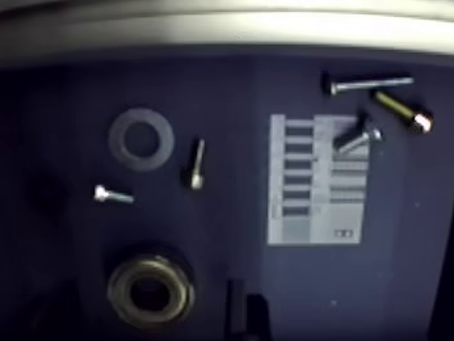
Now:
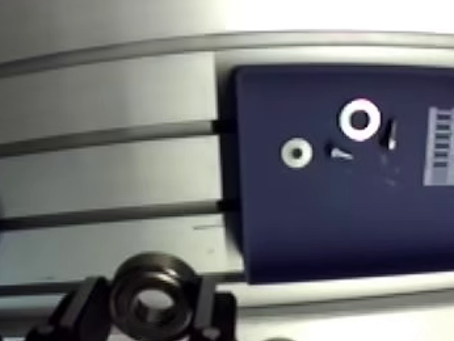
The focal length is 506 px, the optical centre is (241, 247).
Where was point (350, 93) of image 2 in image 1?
[126, 99]
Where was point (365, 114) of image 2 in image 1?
[151, 132]
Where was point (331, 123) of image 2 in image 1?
[97, 147]
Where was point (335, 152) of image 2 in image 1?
[101, 192]
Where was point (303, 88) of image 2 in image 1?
[49, 94]
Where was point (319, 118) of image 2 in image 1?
[78, 140]
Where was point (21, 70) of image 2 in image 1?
out of view
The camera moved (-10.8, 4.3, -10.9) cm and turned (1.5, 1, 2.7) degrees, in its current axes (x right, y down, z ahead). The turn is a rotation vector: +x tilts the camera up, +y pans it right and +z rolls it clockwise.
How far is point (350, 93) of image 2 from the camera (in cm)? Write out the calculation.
Match in image 1: (126, 99)
Lens distortion: too large to triangulate
Depth by eye: about 27.5 cm
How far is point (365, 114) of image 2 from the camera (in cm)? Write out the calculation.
Match in image 1: (151, 132)
Lens distortion: too large to triangulate
Depth by eye: about 28.0 cm
